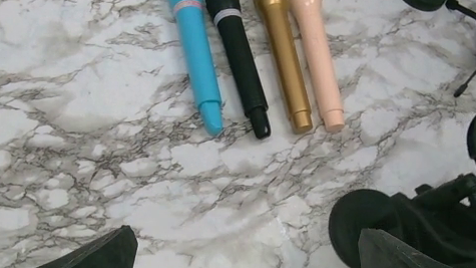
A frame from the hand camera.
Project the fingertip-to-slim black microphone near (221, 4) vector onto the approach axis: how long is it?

42.9cm

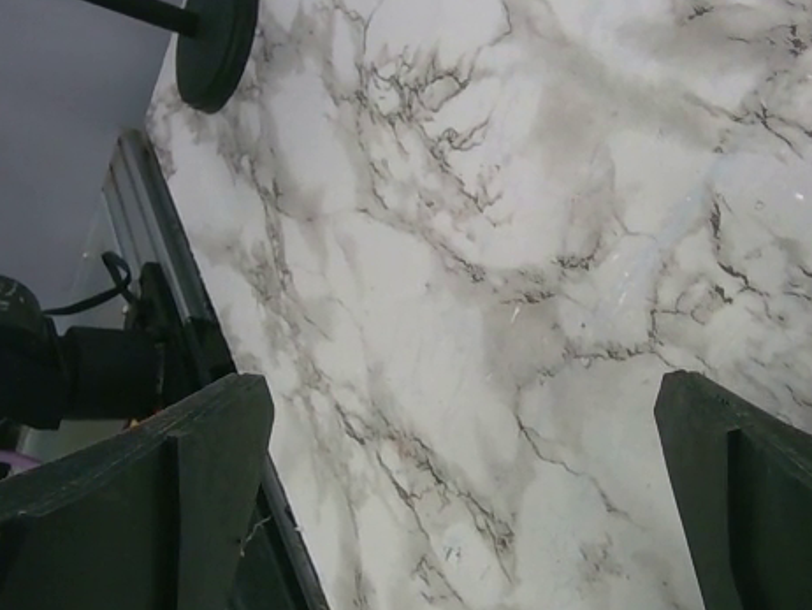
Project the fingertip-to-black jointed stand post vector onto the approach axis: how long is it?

35.2cm

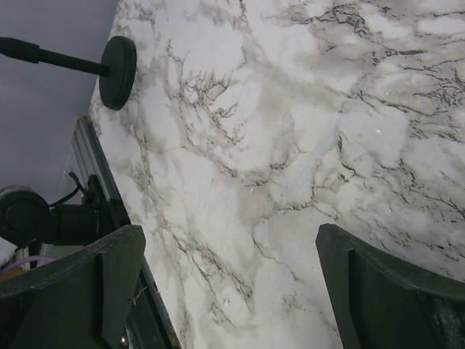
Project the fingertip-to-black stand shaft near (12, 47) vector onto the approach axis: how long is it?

31.5cm

